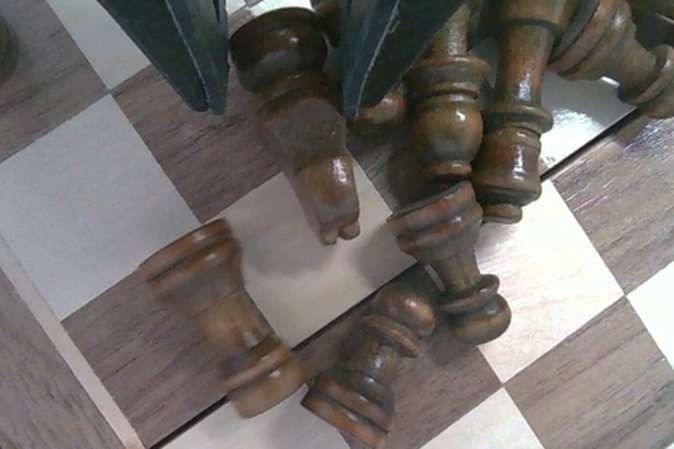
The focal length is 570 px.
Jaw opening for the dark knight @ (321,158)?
1.3cm
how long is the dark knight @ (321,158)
4.0cm
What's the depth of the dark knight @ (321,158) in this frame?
9.3cm
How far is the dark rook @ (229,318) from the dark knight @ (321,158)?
3.0cm
